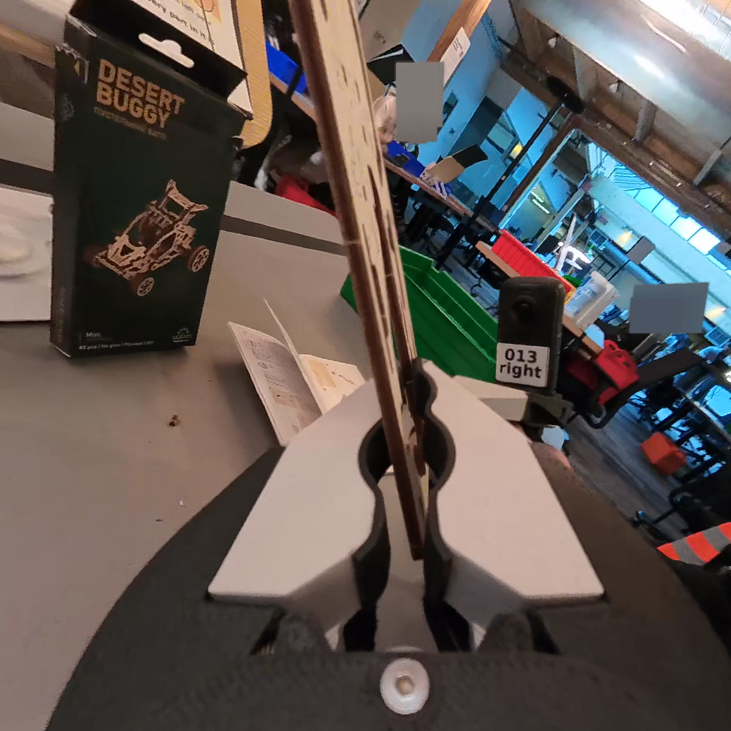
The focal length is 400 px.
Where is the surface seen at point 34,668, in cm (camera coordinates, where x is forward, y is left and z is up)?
(16.6, 13.3, -12.5)

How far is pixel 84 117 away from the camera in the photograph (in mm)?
243

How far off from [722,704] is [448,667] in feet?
0.115

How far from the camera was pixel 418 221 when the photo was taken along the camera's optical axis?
4393 mm

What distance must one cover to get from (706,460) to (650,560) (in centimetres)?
580.3

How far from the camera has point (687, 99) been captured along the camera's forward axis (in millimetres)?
3430

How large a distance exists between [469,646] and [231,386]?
0.916 ft

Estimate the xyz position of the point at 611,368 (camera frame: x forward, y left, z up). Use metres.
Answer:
(2.091, -1.375, -0.026)

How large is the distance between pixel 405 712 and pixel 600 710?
0.075ft

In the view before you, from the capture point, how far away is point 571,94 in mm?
3325

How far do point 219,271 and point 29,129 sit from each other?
0.810 ft

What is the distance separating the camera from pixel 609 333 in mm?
2596

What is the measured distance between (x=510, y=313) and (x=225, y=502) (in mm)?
256

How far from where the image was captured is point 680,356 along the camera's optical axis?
2.186 metres

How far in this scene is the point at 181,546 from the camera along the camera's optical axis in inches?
2.83

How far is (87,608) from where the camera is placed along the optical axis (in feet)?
0.624

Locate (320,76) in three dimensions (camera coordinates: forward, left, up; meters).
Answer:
(0.073, 0.006, 0.047)

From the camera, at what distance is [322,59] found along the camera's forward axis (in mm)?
72
